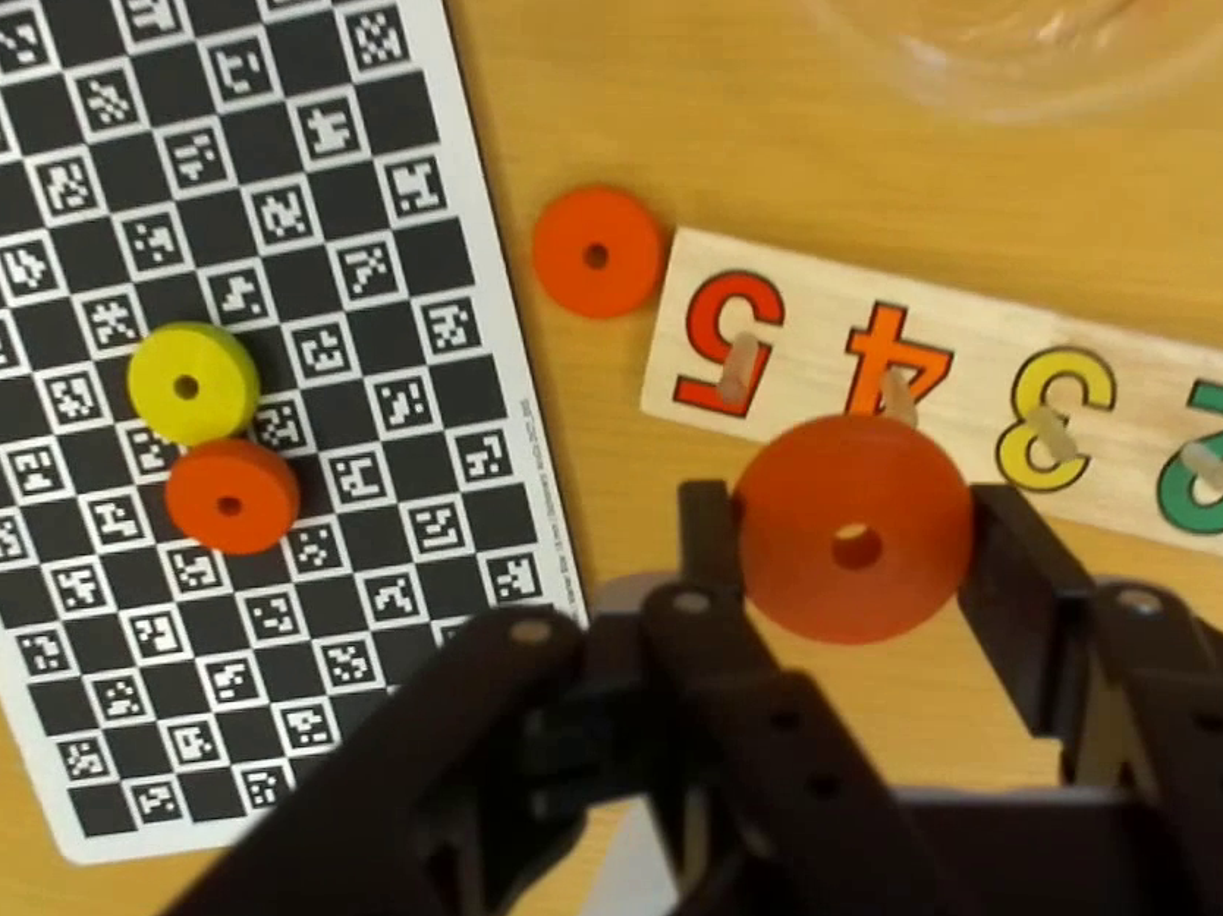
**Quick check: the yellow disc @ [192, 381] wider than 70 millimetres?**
nope

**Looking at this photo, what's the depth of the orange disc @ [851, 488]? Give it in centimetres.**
15.8 centimetres from the camera.

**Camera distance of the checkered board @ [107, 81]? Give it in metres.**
Roughly 0.298 metres from the viewpoint.

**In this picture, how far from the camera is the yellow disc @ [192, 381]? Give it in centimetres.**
It's about 31.6 centimetres away.

